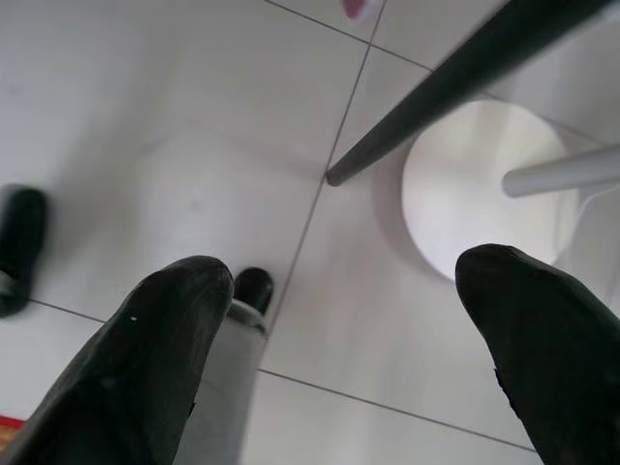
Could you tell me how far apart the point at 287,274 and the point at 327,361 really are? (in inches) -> 6.3 in
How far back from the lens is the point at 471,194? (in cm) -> 60.9 cm
